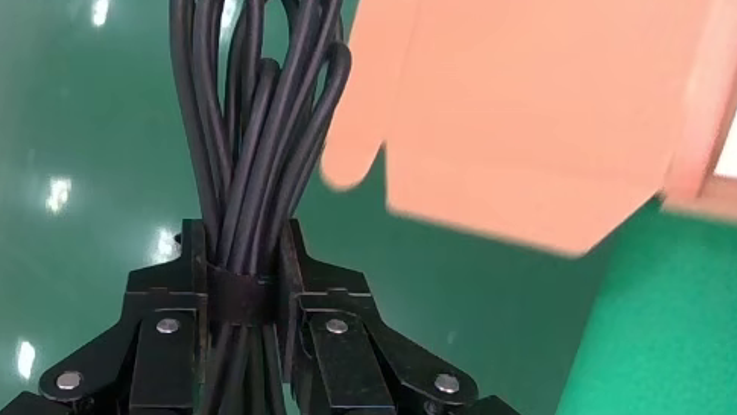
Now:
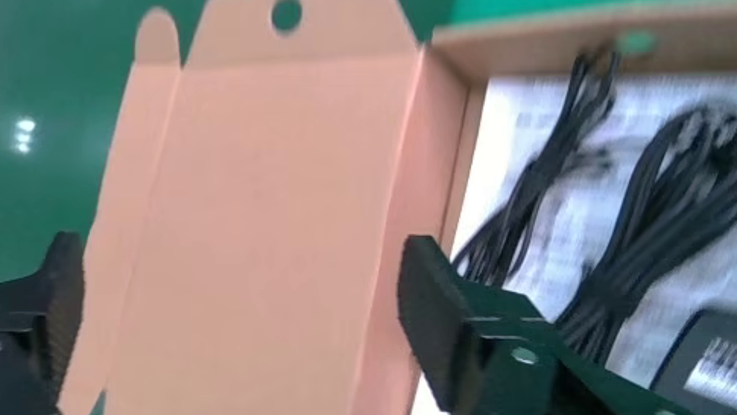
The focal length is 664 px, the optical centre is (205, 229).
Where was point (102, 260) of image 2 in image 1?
[369, 28]
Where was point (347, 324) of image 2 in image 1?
[680, 40]
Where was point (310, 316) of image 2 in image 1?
[634, 40]
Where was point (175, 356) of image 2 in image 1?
[466, 101]
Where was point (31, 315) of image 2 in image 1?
on the gripper
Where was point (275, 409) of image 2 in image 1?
[591, 131]
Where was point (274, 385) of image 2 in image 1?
[588, 109]
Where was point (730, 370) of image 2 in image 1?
out of view
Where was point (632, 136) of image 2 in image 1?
out of view
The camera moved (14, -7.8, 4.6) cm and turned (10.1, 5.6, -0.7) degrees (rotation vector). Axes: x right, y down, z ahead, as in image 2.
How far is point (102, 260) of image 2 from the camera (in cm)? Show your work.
In image 1: (369, 28)
Lens distortion: small
Corrected for the turn = (369, 28) rotated by (-10.1, -5.6, 0.7) degrees = (298, 155)
Shift in x = 298 - 102 = 196 px
Pixels from centre = 298 - 205 = 93 px
Depth = (focal length × move right - pixels from centre × move ahead) / shift = (664 × 14 - 93 × 4.6) / 196 = (9296 - 427.8) / 196 = 8868.2 / 196 = 45.2 cm
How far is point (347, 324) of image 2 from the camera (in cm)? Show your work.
In image 1: (680, 40)
Lens distortion: small
Corrected for the turn = (680, 40) rotated by (-10.1, -5.6, 0.7) degrees = (577, 174)
Shift in x = 577 - 347 = 230 px
Pixels from centre = 577 - 205 = 372 px
Depth = (focal length × move right - pixels from centre × move ahead) / shift = (664 × 14 - 372 × 4.6) / 230 = (9296 - 1711.2) / 230 = 7584.8 / 230 = 33.0 cm
